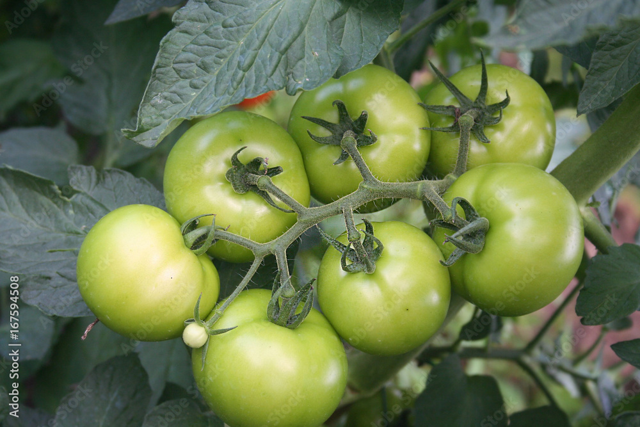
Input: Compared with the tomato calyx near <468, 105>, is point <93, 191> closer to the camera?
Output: No.
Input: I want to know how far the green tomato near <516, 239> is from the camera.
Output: Approximately 275 mm.
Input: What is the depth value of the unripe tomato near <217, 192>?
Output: Approximately 300 mm.
